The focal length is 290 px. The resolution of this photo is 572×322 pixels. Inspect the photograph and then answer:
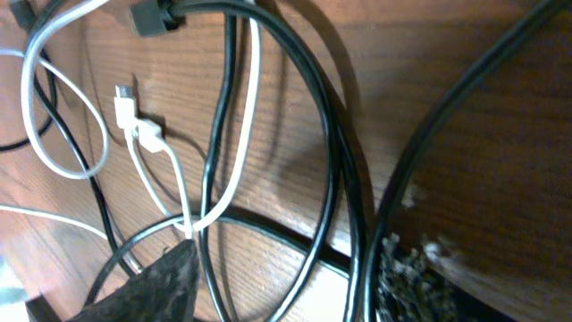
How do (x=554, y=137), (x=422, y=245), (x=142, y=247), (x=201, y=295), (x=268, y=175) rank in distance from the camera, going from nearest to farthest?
(x=554, y=137), (x=422, y=245), (x=268, y=175), (x=201, y=295), (x=142, y=247)

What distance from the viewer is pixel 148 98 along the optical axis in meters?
0.150

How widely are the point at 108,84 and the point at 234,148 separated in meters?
0.106

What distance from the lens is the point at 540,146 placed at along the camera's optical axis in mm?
63

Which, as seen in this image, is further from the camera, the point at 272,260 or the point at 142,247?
the point at 142,247

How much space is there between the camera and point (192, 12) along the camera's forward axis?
0.110 m

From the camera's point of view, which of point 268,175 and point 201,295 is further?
point 201,295

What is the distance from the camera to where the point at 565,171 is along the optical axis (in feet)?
0.204

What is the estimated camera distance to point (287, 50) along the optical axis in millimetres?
91

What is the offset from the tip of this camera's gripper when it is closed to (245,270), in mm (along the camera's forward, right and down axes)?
(40, -17, 17)

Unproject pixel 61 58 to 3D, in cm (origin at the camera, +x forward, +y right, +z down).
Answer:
(20.4, -15.8, -7.2)

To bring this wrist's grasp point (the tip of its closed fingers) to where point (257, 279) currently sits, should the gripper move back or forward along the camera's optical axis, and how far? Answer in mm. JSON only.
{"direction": "forward", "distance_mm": 36}

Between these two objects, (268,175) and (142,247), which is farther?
(142,247)

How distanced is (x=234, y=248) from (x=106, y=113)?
122mm

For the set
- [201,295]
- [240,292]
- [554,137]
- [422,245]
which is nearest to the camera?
[554,137]

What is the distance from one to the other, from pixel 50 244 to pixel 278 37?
403mm

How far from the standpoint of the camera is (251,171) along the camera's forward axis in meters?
0.117

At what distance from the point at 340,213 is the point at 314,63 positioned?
0.049m

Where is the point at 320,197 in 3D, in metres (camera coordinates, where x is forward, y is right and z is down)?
(0.101, 0.013, 0.013)

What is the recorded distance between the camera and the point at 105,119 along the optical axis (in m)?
0.185

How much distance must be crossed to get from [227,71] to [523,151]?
0.093 m

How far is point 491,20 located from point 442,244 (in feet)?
0.187

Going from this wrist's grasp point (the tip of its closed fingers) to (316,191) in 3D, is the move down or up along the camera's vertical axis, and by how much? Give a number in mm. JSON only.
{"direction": "up", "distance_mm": 24}

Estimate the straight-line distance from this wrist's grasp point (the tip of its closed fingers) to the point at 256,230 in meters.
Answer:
0.028

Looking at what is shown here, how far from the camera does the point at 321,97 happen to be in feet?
0.289

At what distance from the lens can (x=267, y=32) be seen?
98 millimetres

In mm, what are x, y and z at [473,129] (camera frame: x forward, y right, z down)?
(70, 46, -7)
